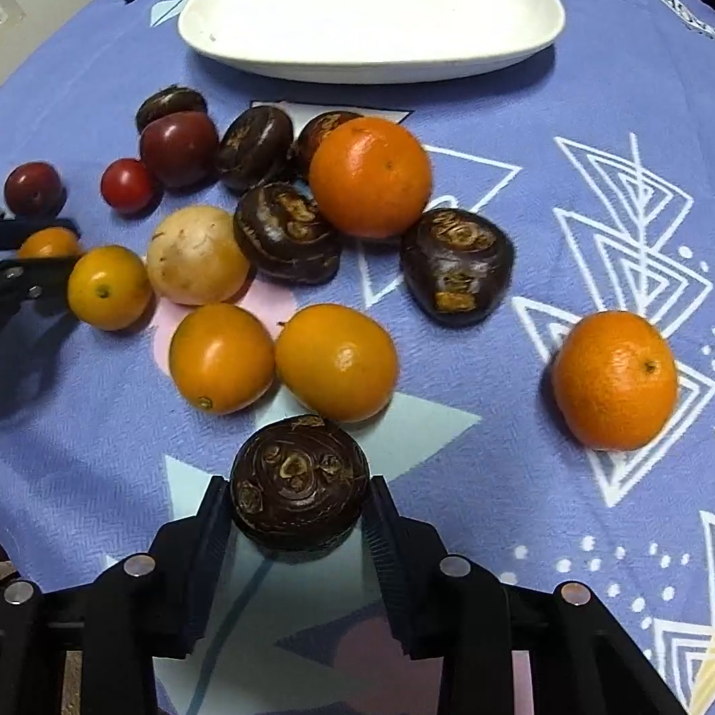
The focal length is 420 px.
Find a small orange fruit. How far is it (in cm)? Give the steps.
Location: (219, 351)
Opposite edges: (191, 312), (251, 402)
Size in the image = sqrt((251 - 191)^2 + (402 - 312)^2) = 108 px
Real size ≈ 3.5 cm
Depth = focal length * real size / size in the image = 420 * 3.5 / 108 = 13.6 cm
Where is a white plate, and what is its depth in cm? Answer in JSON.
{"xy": [324, 36], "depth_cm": 19.4}
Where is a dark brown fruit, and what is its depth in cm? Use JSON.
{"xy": [456, 256], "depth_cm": 12.8}
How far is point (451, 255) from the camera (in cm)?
12.9
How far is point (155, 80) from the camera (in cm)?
22.8
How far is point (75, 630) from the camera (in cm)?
6.0
